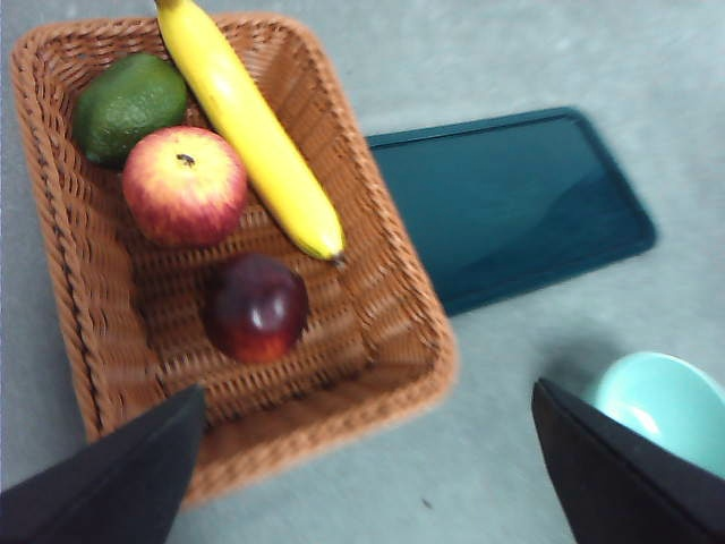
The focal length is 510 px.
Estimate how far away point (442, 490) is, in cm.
33.4
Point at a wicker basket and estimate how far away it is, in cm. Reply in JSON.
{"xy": [374, 359], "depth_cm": 34.1}
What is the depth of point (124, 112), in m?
0.311
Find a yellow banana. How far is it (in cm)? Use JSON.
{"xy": [238, 110], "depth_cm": 33.4}
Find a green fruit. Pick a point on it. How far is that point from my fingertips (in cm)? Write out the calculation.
Where the fingertips would meet: pixel (375, 396), depth ≈ 12.3 cm
Green fruit: pixel (137, 99), depth ≈ 31.5 cm
Ahead = object depth - fingertip depth = 31.5 - 12.3 = 19.2 cm
Right of the fingertips ≈ -14.3 cm
Down from the fingertips ≈ -13.5 cm
Distance = sqrt(ahead^2 + right^2 + down^2) = sqrt(19.2^2 + (-14.3)^2 + (-13.5)^2) = 27.5 cm
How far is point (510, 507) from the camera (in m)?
0.342
